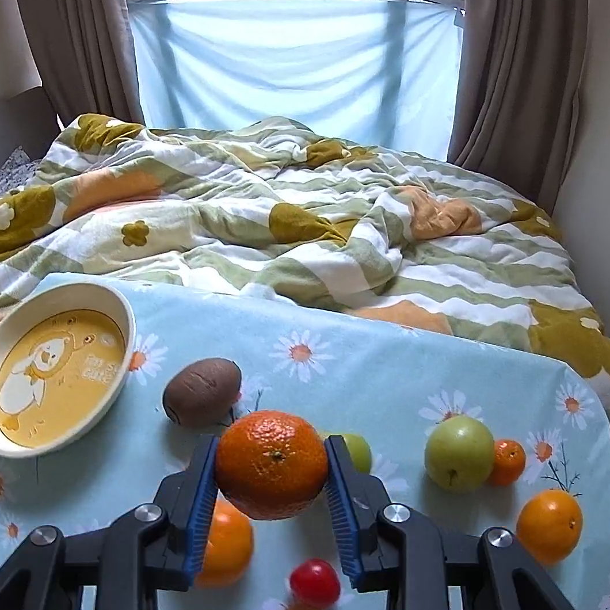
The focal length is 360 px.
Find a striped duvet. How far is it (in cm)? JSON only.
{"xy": [268, 241], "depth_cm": 68.1}
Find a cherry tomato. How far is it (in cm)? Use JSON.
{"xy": [314, 582], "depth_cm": 17.9}
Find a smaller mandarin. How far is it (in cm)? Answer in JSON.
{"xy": [508, 462], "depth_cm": 20.7}
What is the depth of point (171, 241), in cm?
69.3
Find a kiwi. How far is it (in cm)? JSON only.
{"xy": [202, 391], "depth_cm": 25.1}
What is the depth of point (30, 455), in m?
0.218
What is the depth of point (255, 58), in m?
1.000
